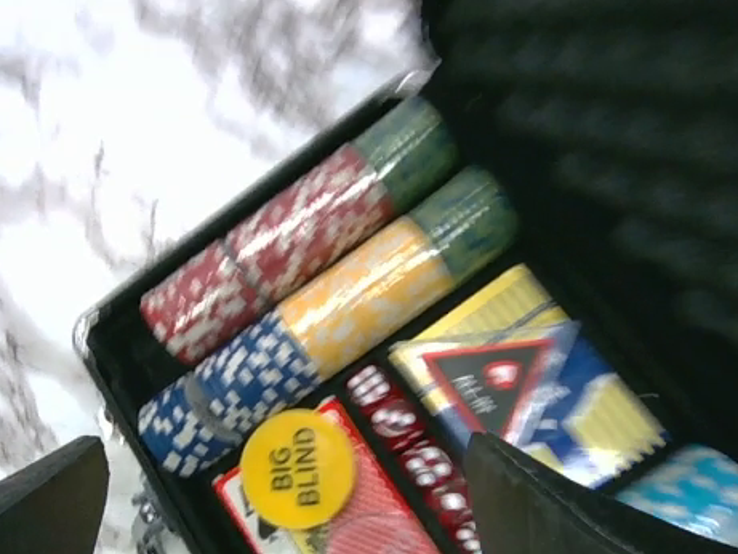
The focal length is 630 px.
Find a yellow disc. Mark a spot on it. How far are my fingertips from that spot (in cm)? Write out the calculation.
Where the fingertips would meet: pixel (285, 451), depth ≈ 14.9 cm
Yellow disc: pixel (298, 473), depth ≈ 26.2 cm
Ahead = object depth - fingertip depth = 26.2 - 14.9 = 11.3 cm
Right of the fingertips ≈ 0.1 cm
Down from the fingertips ≈ 2.4 cm
Distance = sqrt(ahead^2 + right^2 + down^2) = sqrt(11.3^2 + 0.1^2 + 2.4^2) = 11.6 cm
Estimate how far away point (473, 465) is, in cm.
14.2
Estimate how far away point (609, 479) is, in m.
0.24
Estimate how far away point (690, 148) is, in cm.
18.2
